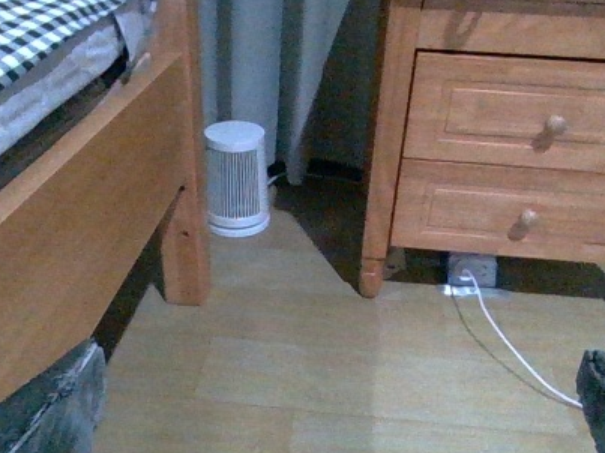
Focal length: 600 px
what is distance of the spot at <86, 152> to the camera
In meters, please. 0.468 m.
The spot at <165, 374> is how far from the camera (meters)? 0.814 m.
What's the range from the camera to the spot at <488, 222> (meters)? 0.892 m.
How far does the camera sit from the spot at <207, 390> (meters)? 0.794 m.
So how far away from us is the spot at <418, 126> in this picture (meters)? 0.832 m.
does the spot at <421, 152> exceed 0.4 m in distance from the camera Yes.
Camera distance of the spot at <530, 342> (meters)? 0.887 m.
